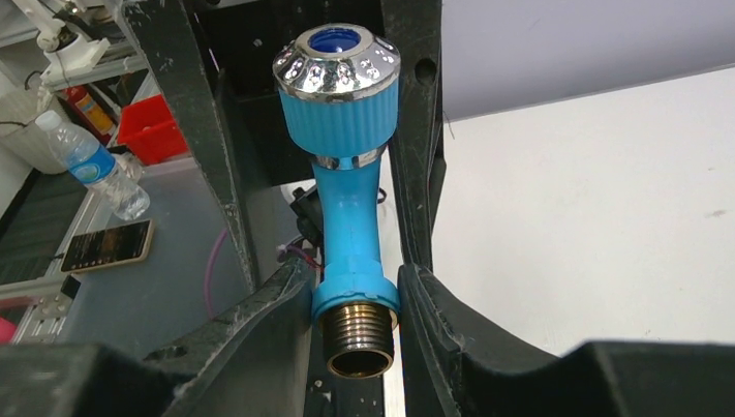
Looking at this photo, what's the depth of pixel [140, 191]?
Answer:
80.8 cm.
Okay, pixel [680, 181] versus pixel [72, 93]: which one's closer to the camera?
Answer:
Pixel [680, 181].
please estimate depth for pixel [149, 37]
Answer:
15.2 cm.
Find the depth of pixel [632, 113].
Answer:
68.9 cm.
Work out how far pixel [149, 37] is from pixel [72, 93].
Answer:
265.0 cm.
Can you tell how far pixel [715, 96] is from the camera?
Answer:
67.0 cm.
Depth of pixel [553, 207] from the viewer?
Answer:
61.1 cm.
